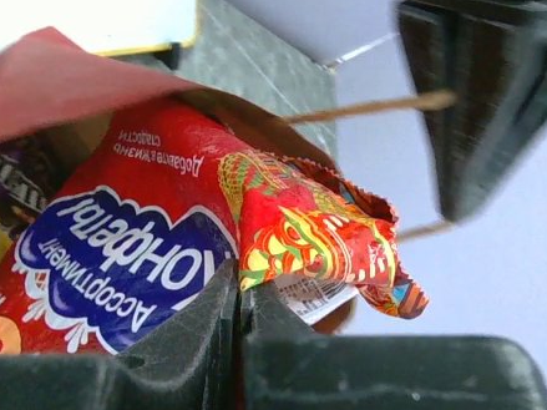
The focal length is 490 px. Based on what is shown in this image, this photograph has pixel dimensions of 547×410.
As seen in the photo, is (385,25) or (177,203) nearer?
(177,203)

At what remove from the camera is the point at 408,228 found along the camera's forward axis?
0.723 m

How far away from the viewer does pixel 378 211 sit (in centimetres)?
16.1

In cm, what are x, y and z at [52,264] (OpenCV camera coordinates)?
(-8.5, 2.3, 18.6)

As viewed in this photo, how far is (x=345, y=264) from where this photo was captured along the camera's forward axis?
0.455 feet

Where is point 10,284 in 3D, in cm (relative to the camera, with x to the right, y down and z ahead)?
(-10.3, 3.1, 18.9)

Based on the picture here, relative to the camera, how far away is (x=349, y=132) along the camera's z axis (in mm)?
836

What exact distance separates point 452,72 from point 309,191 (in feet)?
0.184

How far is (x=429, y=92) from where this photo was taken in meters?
0.163

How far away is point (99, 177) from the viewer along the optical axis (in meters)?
0.209

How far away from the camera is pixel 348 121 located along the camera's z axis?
2.767ft

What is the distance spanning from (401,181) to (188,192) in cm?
62.2

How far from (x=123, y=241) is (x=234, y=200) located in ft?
0.190

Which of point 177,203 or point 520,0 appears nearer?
point 520,0

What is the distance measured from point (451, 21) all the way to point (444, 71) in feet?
0.049

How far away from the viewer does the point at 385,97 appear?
0.804 meters

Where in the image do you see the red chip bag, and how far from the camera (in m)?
[118,252], 0.178 m

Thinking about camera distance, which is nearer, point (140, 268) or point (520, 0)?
point (520, 0)
